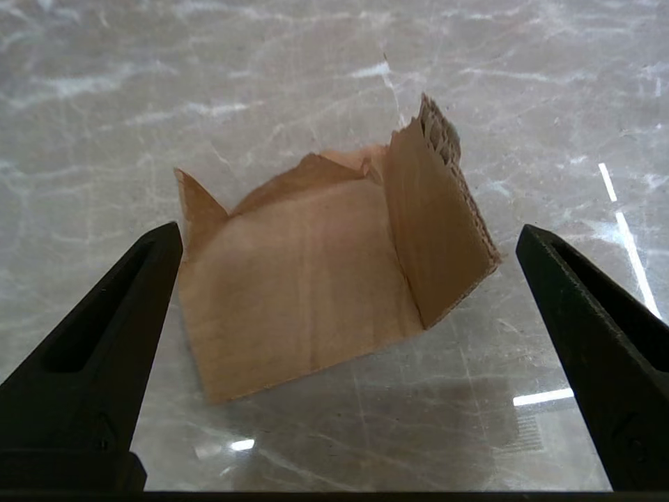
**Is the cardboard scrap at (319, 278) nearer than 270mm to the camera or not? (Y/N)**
Y

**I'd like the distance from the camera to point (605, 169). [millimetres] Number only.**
184

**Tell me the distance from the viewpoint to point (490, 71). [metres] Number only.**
0.199

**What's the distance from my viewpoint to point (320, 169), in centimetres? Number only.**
17.8

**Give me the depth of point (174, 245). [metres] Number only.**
0.117

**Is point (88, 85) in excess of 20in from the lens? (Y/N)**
N

